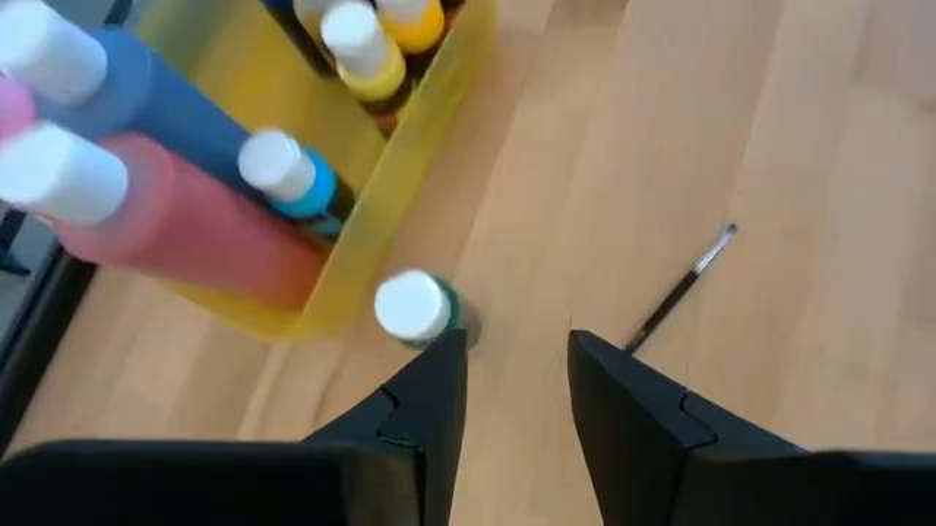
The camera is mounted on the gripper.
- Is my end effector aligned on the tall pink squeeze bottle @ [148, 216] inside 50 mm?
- No
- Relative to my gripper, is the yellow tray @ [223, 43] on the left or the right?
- Left
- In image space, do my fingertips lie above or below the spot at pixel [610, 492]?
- Above
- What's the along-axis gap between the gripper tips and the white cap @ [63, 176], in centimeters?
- 4.6 cm
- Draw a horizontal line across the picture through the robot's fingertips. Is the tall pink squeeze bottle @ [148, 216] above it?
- Yes
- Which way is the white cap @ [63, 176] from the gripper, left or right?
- Left
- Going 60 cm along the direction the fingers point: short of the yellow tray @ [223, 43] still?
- No
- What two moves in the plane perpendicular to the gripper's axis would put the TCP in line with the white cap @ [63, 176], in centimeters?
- 13.4 cm left, then 3.3 cm up
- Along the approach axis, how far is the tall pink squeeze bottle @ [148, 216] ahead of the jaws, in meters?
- 0.064 m
